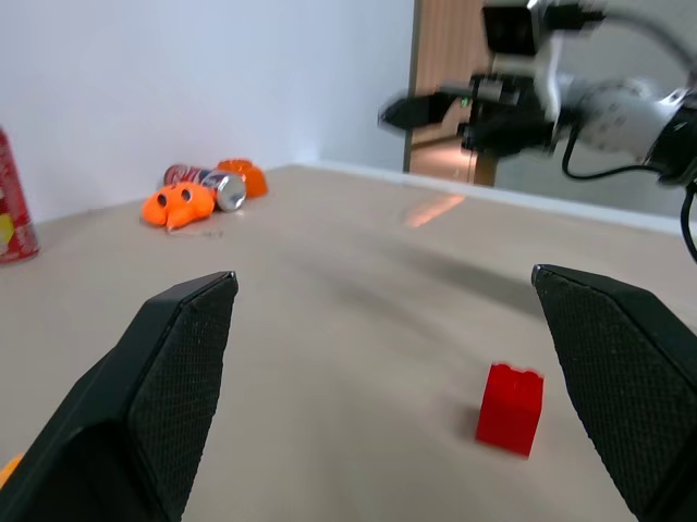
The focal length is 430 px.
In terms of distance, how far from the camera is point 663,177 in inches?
12.36

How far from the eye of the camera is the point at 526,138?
0.31 metres

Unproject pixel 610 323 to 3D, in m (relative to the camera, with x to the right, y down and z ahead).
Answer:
(0.046, 0.011, 0.075)

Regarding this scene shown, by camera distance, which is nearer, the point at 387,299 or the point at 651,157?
the point at 651,157

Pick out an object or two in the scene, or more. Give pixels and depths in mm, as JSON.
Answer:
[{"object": "red cube", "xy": [510, 408], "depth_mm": 231}]

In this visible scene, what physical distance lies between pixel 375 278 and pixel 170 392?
1.227 ft

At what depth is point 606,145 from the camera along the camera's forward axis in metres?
0.33

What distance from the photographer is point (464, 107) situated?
33.5cm

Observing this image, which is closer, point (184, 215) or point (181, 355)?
point (181, 355)

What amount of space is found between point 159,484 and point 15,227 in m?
0.52

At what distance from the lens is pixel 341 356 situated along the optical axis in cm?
31.6

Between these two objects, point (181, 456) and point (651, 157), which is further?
point (651, 157)

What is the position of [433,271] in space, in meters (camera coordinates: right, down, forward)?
(0.091, 0.011, 0.456)

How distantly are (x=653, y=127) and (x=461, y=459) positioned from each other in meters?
0.27

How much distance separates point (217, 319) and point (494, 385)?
0.626ft

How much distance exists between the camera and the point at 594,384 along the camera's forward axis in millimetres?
78

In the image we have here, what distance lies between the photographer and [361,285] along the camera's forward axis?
1.379 feet

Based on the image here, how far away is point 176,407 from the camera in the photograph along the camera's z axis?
0.07 m
